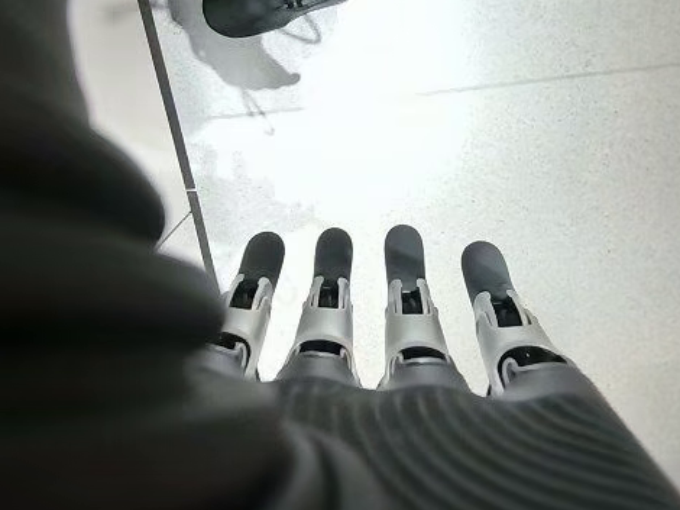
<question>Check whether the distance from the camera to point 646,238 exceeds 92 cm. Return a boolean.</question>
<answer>False</answer>
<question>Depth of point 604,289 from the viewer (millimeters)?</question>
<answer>665</answer>
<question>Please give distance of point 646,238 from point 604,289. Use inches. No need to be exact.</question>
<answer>4</answer>
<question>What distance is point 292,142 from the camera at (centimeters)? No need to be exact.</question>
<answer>57</answer>
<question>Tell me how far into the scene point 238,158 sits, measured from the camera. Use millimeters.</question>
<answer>571</answer>
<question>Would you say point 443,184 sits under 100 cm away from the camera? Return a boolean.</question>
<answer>True</answer>
